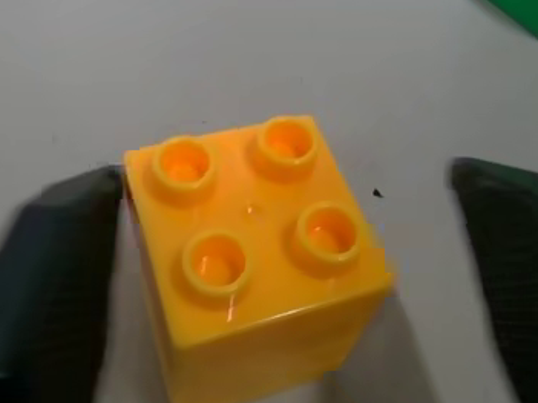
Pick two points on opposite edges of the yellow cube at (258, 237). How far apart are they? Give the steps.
True span ≈ 4.2 cm
Endpoints: (235, 129), (290, 385)
Apparent span = √((290 − 235)² + (385 − 129)²) = 262 px
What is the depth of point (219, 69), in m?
0.153
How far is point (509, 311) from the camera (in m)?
0.086
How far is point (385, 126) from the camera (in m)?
0.146
